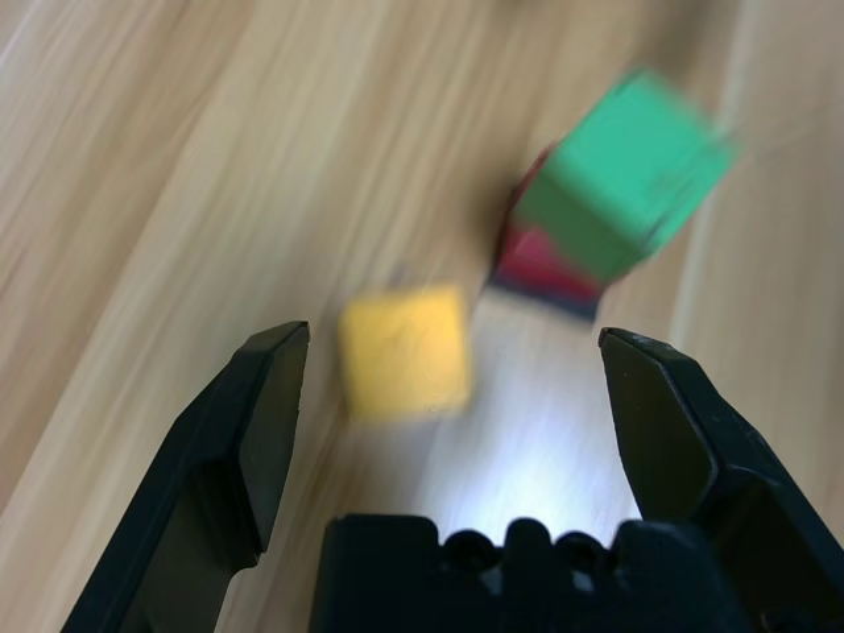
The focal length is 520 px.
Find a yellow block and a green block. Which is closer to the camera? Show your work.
Yellow block: pixel (402, 339), depth ≈ 16.7 cm
Green block: pixel (616, 190), depth ≈ 13.6 cm
Compare the depths: 13.6 < 16.7
Closer: green block
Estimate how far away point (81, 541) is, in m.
0.181
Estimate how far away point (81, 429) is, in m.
0.189
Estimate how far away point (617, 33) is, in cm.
24.3
